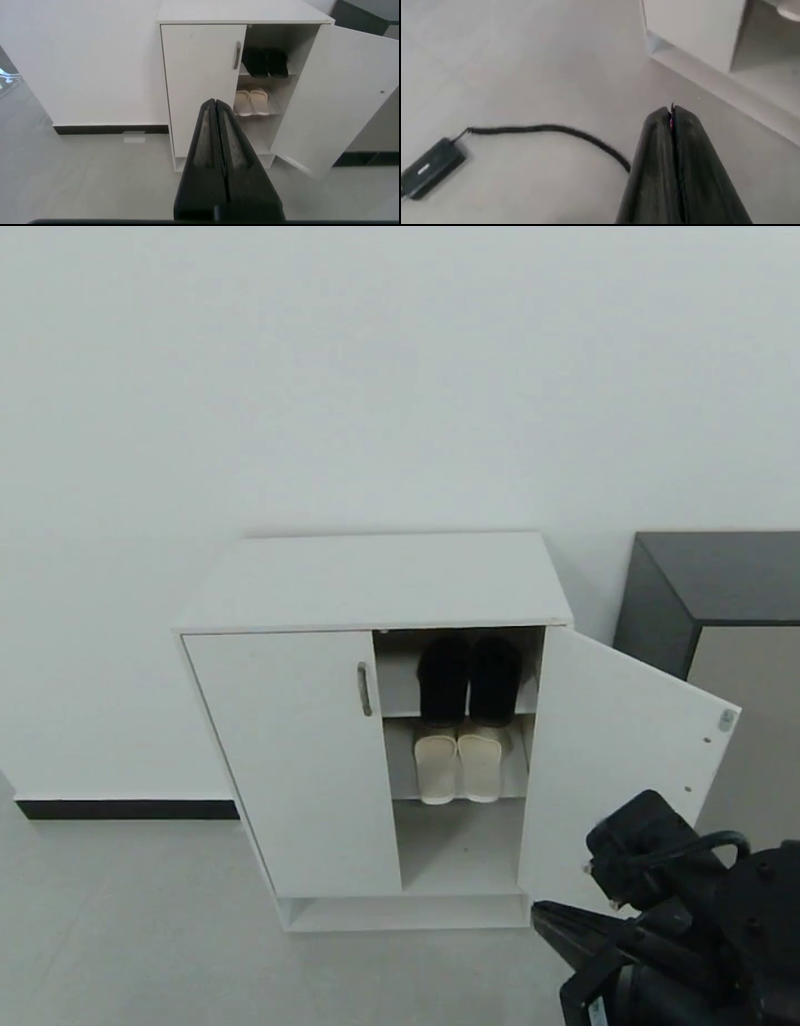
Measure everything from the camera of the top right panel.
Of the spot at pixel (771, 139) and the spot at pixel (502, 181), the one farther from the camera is the spot at pixel (502, 181).
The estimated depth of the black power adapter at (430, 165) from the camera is 1.3 metres.
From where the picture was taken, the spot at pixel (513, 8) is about 1.5 metres away.
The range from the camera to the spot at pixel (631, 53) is 1.3 metres.
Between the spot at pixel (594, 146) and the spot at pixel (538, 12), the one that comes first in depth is the spot at pixel (594, 146).
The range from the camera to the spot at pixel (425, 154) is 1.3 metres.
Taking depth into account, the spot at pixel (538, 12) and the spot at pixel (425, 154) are 0.7 metres apart.
